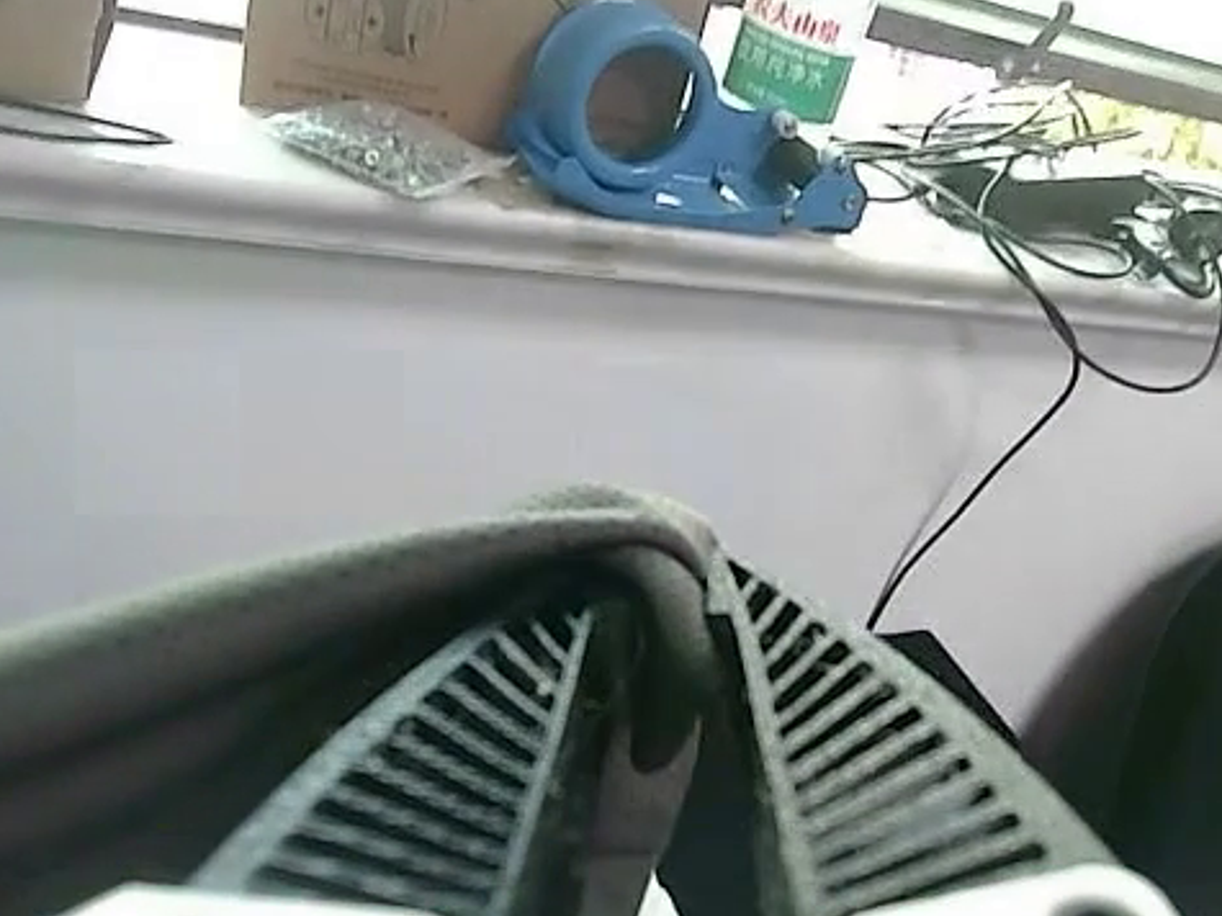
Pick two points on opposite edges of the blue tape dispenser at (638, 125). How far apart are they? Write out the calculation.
Real size ≈ 12.4 cm
Opposite edges: (540, 44), (768, 233)
Size in the image = √((768 - 540)² + (233 - 44)²) = 296 px
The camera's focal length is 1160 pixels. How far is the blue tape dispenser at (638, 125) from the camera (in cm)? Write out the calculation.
Distance = focal length · real size / size in the image = 1160 · 12.4 / 296 = 48.6 cm
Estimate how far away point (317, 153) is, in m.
0.432
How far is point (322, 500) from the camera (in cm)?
51.2
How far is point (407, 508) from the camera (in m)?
0.532
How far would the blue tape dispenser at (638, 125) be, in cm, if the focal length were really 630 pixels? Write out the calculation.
Distance = focal length · real size / size in the image = 630 · 12.4 / 296 = 26.4 cm
